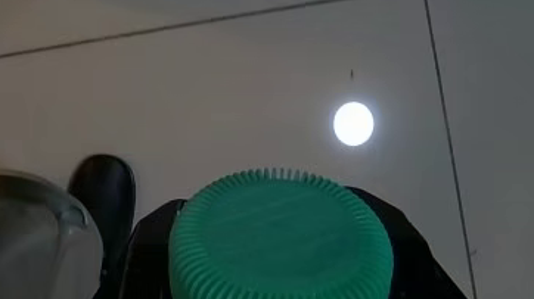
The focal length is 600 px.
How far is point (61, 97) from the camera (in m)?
0.635
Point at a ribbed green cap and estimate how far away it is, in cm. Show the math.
Location: (278, 255)
Endpoints: (171, 285), (390, 285)
Size in pixels = 390 - 171 = 219 px
Physical size ~ 2.5 cm
Depth = focal length * physical size / size in pixels = 600 * 2.5 / 219 = 6.8 cm
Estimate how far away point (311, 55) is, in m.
0.652
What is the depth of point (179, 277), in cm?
7.0
